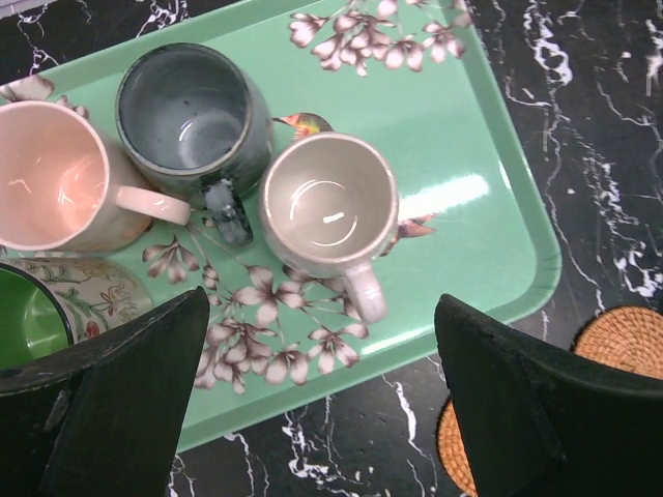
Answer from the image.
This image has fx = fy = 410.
> Sliding the grey-teal cup seen at column 188, row 115 toward the green cup seen at column 26, row 322? Push it right or left, as the camera sees it?
Left
> With a left-right mirroring error, which side of the gripper would the pale pink cup seen at column 52, row 176 show up on in the camera image, right or left?
Right
> Would you be wrong to say the grey-teal cup seen at column 188, row 115 is in neither the centre nor the right of the picture?
No
> Suppose a bug flipped the camera feed horizontally. Would the green cup seen at column 26, row 322 then show up to the right or left of the white cup seen at column 328, row 202?
Right
> Which side of the image, left or right, is nearer to the woven coaster seen at column 627, row 335?
Right
> If a divider were set up midway between the pale pink cup seen at column 52, row 176 and the white cup seen at column 328, row 202, which compartment would the pale pink cup seen at column 52, row 176 end up in, from the camera's view: right or left?
Left
